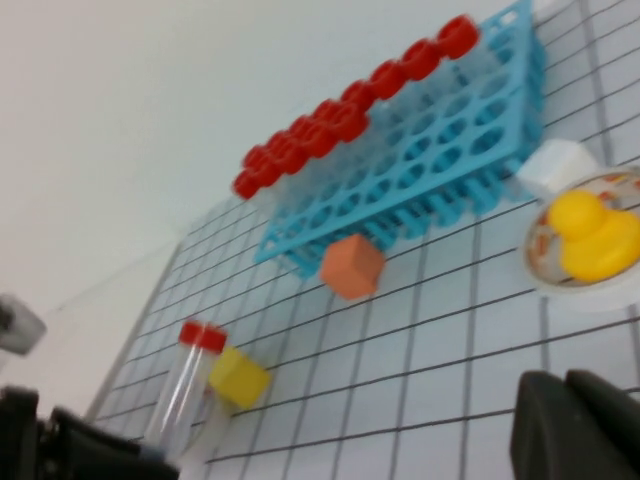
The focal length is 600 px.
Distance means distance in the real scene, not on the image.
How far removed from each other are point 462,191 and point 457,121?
0.166ft

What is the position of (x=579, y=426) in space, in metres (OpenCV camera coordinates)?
(0.039, 0.026, 0.090)

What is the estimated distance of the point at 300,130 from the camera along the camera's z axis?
48.3cm

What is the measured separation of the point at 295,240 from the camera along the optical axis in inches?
19.47

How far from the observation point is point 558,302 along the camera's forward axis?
1.056 ft

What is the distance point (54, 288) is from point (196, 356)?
91.4cm

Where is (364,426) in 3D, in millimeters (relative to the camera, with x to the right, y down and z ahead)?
(32, 108, 366)

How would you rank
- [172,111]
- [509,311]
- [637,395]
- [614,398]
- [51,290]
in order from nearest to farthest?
[614,398] < [637,395] < [509,311] < [172,111] < [51,290]

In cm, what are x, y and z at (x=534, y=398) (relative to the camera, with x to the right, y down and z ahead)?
(3.7, 2.5, 10.2)

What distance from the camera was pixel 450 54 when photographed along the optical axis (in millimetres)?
396

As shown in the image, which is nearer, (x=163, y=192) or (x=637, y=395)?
(x=637, y=395)

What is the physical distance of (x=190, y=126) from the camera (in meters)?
0.782

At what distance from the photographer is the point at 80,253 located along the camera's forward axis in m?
1.083

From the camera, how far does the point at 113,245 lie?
103.3cm

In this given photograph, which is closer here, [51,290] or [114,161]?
[114,161]

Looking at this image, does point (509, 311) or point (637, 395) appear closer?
point (637, 395)

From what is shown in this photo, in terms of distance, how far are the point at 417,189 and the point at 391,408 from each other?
0.145 m

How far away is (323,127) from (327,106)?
4.6 centimetres

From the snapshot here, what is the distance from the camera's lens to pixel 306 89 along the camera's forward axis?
2.258 feet

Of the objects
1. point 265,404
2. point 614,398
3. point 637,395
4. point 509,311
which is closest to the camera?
point 614,398

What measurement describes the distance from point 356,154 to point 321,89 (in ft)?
0.845

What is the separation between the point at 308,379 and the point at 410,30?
36.2 cm

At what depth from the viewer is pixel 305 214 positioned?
1.630 feet
